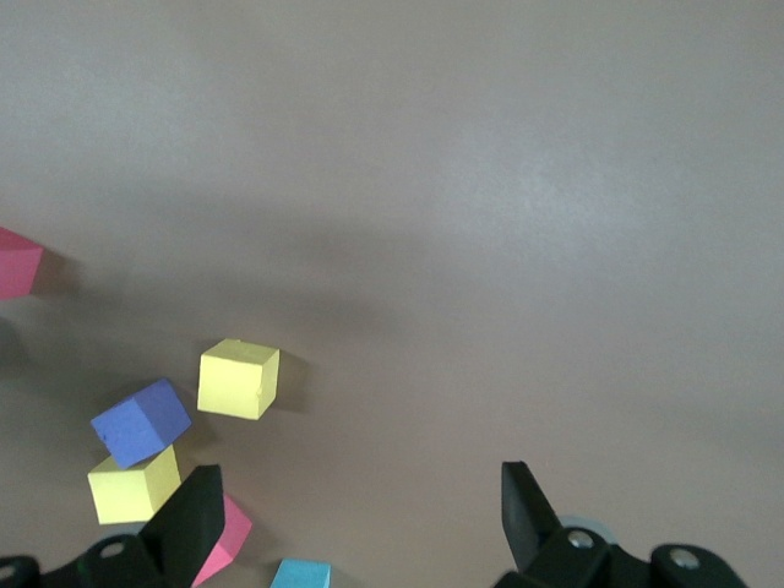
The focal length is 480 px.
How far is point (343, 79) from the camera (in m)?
0.47
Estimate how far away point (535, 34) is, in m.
0.44
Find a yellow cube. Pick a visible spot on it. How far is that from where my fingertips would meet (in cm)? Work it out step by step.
Where the fingertips would meet: pixel (363, 468), depth: about 16.4 cm
Yellow cube: pixel (238, 370), depth: about 46.3 cm
Forward = object depth - fingertip depth = 46.3 - 16.4 = 29.9 cm
Right of the fingertips: about -14.2 cm
Down from the fingertips: about 1.3 cm
Straight-line distance = sqrt(forward^2 + right^2 + down^2) = sqrt(29.9^2 + (-14.2)^2 + 1.3^2) = 33.1 cm
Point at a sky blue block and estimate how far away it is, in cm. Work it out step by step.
Position in the image: (142, 423)
Edges: (127, 397), (158, 451)
Apparent size = sqrt((158 - 127)^2 + (451 - 397)^2) = 62 px
True size: about 6.5 cm
Depth = focal length * true size / apparent size = 480 * 6.5 / 62 = 50.3 cm
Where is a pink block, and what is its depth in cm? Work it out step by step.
Position in the image: (20, 254)
Edges: (21, 237), (21, 295)
Apparent size = 295 - 237 = 58 px
True size: about 6.5 cm
Depth = focal length * true size / apparent size = 480 * 6.5 / 58 = 53.8 cm
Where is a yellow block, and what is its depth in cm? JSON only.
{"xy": [129, 495], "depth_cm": 49.9}
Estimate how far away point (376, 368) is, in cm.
51.3
